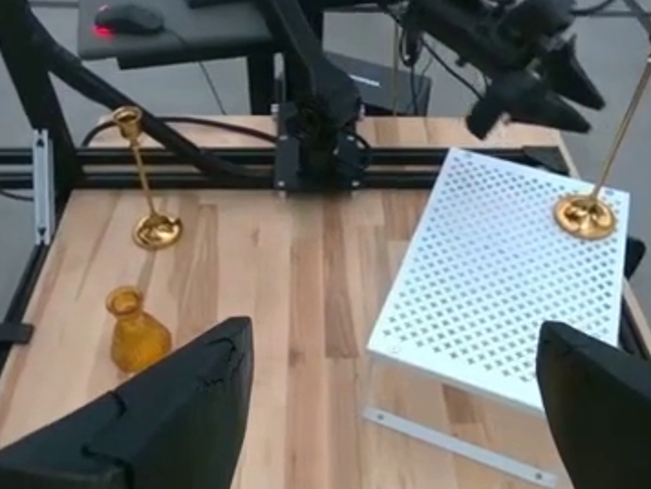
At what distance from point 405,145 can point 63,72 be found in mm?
508

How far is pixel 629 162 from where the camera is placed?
2.34 meters

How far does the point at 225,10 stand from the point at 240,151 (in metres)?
0.36

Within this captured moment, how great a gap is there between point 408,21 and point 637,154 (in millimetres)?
2138

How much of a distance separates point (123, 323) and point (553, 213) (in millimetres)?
495

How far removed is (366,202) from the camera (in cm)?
86.9

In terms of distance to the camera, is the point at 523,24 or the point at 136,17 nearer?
the point at 523,24

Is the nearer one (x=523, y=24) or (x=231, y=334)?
(x=231, y=334)

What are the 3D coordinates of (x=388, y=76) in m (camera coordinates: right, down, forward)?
(0.226, -0.600, 2.104)

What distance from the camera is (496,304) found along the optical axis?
578mm

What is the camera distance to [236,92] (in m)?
2.01

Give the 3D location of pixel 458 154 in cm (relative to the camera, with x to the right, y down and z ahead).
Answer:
(16.5, -11.1, 73.1)

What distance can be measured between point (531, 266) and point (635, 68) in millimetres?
2705

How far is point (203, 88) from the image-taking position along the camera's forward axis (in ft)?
6.61

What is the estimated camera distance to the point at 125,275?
766 mm

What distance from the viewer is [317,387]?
0.67m

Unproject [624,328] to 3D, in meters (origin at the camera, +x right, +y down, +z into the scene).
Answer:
(0.366, 0.103, 0.713)

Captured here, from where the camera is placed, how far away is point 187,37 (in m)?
1.04

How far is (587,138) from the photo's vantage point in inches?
95.13

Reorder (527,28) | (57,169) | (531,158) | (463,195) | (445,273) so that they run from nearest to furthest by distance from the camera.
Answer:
(527,28) → (445,273) → (463,195) → (57,169) → (531,158)

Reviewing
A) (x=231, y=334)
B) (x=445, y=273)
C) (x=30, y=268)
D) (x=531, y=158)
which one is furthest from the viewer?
(x=531, y=158)

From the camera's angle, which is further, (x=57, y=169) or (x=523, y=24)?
(x=57, y=169)

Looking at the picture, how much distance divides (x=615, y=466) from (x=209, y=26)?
3.641ft
